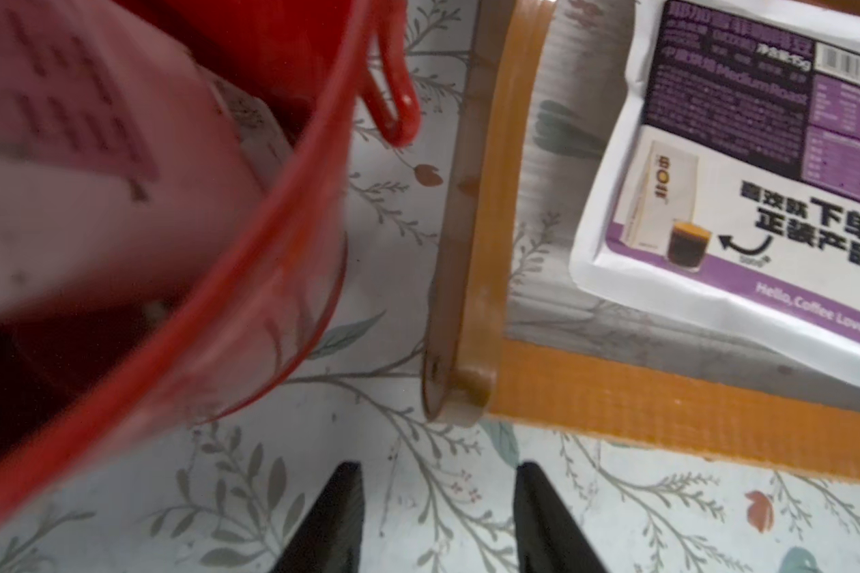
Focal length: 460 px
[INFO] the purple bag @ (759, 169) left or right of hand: right
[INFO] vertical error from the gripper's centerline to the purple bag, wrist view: 0.038m up
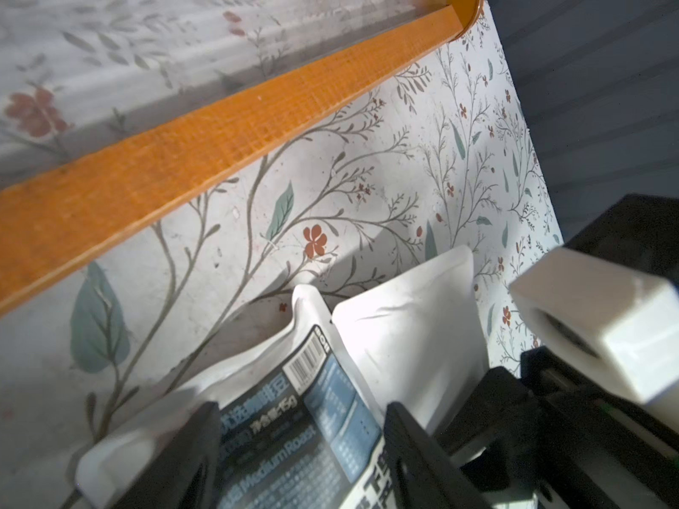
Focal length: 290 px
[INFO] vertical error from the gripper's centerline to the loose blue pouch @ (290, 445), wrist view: 0.020m down
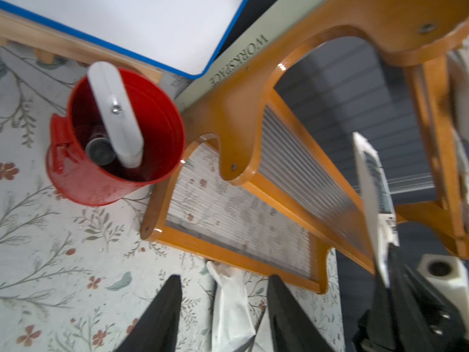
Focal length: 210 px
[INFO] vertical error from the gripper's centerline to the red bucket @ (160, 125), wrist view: 0.025m up
